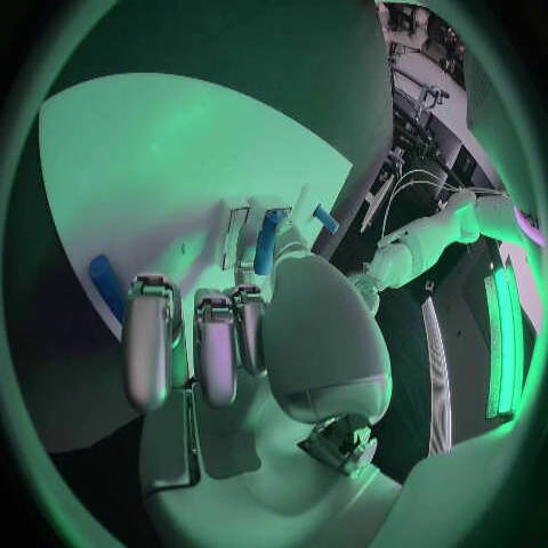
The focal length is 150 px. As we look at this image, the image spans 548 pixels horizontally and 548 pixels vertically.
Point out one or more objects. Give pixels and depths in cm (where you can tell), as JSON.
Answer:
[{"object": "task board", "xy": [148, 159], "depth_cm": 6.1}, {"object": "blue cylinder", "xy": [105, 283]}]

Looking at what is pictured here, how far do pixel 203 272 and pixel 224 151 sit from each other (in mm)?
94

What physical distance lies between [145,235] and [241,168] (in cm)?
8.3

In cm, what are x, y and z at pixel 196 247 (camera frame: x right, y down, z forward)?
(-6.4, -1.8, 12.4)

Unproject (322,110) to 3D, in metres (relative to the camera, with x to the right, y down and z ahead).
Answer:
(0.057, -0.145, 0.129)

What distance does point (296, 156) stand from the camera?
5.86 inches

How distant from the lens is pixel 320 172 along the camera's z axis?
201 mm

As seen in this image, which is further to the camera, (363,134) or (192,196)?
(363,134)

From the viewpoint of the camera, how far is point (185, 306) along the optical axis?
15.1cm

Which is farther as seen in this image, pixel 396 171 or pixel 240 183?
pixel 396 171

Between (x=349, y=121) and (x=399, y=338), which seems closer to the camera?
(x=349, y=121)

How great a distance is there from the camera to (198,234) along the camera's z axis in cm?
11.8

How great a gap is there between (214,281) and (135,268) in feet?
0.292

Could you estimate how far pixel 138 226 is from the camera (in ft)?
0.248

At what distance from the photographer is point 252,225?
0.138 metres

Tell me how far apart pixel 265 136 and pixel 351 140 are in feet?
0.654

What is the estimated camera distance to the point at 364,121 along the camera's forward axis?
0.661 ft

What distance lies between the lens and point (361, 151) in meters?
0.267
